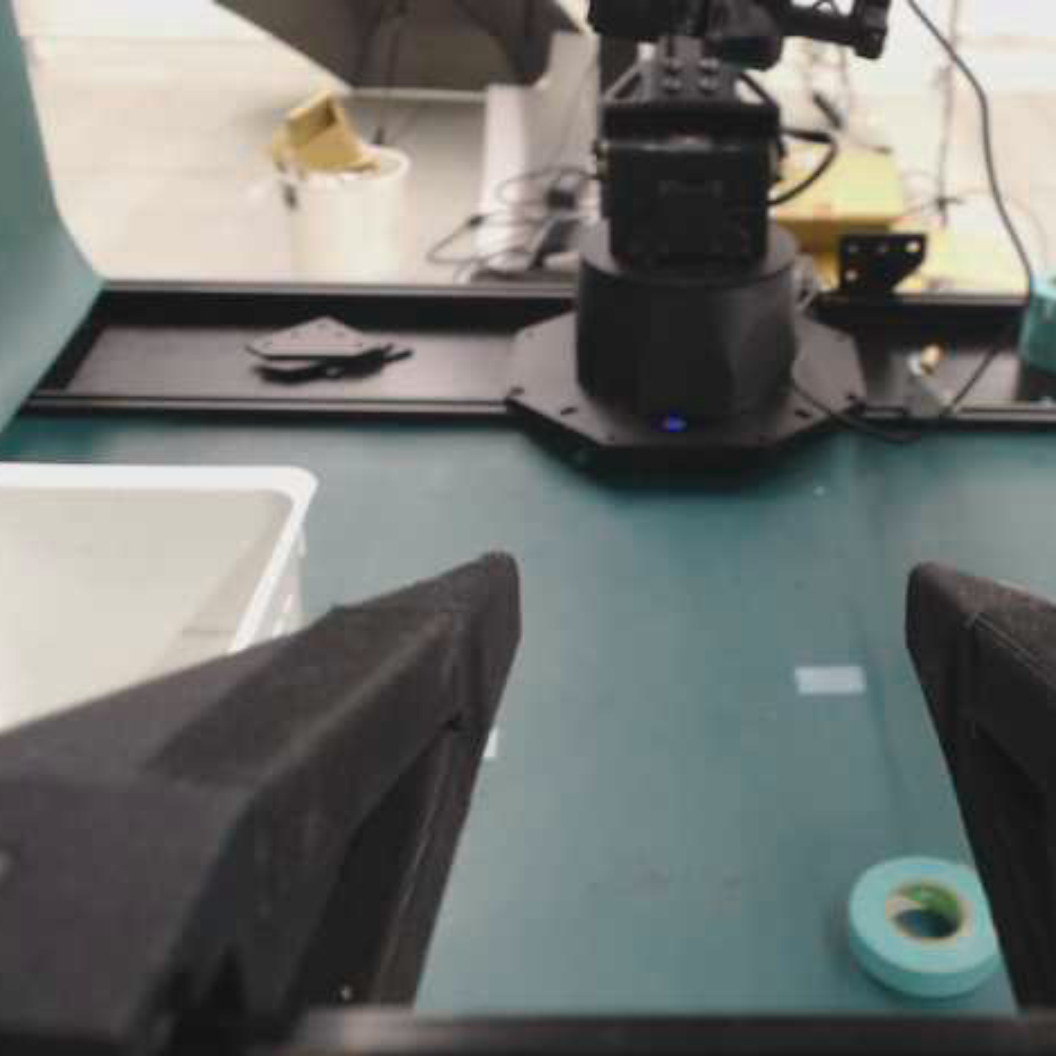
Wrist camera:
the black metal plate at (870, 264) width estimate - 4.2 centimeters.
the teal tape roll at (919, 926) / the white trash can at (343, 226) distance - 230.0 centimeters.
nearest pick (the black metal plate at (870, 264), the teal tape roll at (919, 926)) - The teal tape roll.
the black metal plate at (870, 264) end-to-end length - 5.9 centimeters.
